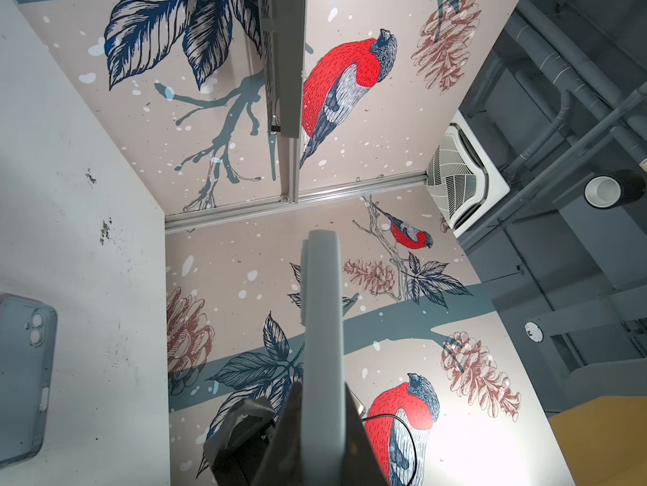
If I'm looking through this camera, how far away is the spot at pixel column 393, row 297?
[1] 59cm [2] 85cm [3] 121cm [4] 42cm
[2] 85cm
If I'm looking through this camera, how far away is the spot at pixel column 1, row 73?
[1] 33cm [2] 65cm
[1] 33cm
If I'm looking through this camera, how far away is the spot at pixel column 203, row 171?
[1] 16cm [2] 167cm [3] 35cm [4] 76cm
[4] 76cm
If I'm looking through this camera, how far away is the spot at pixel column 30, row 399?
[1] 29cm [2] 131cm [3] 48cm [4] 79cm
[1] 29cm
If I'm looking through this camera, how far away is the spot at pixel column 275, row 157?
[1] 80cm [2] 44cm
[1] 80cm
If I'm looking through this camera, how far away is the spot at pixel column 8, row 250?
[1] 15cm [2] 30cm
[2] 30cm
Work out how far the spot at pixel column 278, row 465 is from the camera's viewpoint.
[1] 6cm [2] 12cm
[1] 6cm
